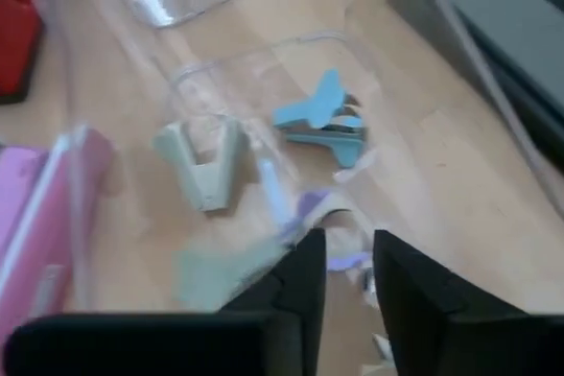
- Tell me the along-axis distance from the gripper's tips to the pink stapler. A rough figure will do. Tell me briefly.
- Looks like 8 centimetres.
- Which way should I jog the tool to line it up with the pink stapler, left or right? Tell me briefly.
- Left, no doubt.
